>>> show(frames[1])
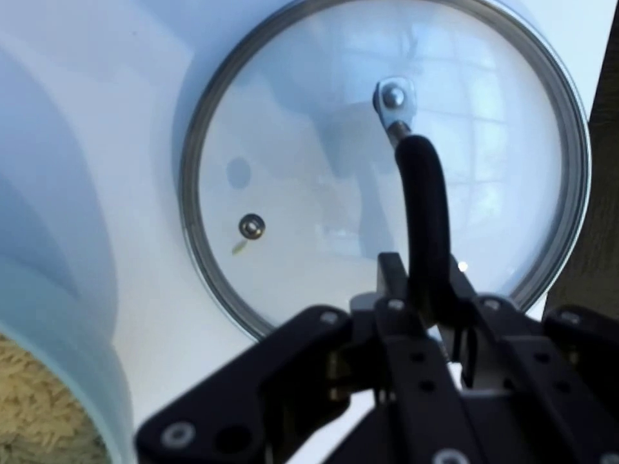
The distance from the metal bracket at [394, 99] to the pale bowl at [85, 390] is 138 millimeters.
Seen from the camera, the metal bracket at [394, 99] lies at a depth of 173 millimeters.
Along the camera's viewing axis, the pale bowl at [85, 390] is 138 millimeters out.
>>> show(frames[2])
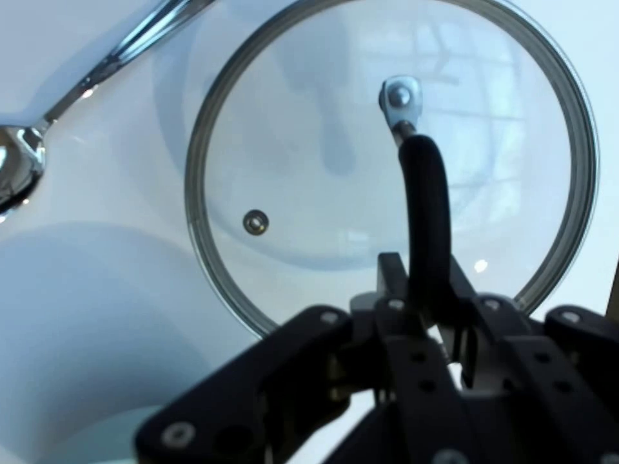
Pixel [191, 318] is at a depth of 248 millimeters.
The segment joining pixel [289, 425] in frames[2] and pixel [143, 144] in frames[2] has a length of 156 millimeters.
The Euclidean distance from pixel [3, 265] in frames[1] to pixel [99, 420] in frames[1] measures 61 millimeters.
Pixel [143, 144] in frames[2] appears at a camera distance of 218 millimeters.
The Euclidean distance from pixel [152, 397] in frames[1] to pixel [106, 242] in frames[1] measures 79 millimeters.
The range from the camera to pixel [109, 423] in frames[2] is 217 millimeters.
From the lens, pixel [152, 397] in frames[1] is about 225 millimeters away.
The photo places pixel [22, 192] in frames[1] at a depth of 191 millimeters.
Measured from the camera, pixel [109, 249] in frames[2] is 233 millimeters away.
